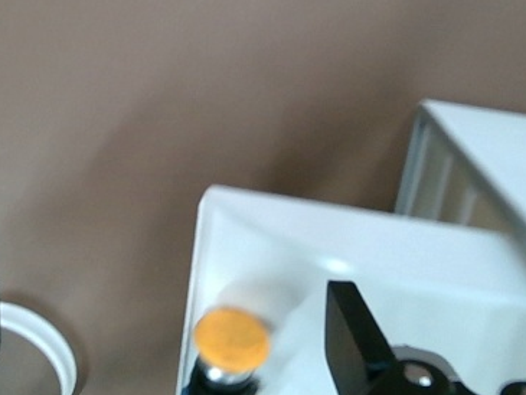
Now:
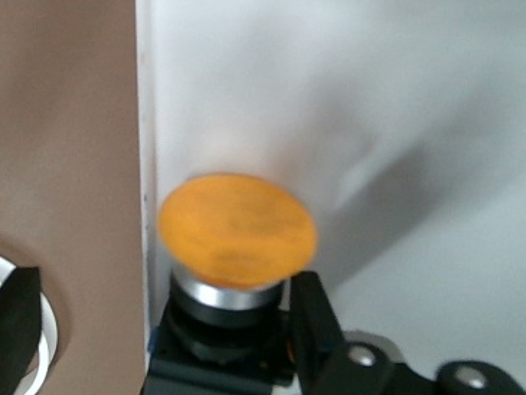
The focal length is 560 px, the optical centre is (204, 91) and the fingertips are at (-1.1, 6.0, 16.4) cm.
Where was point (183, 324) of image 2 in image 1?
[202, 386]
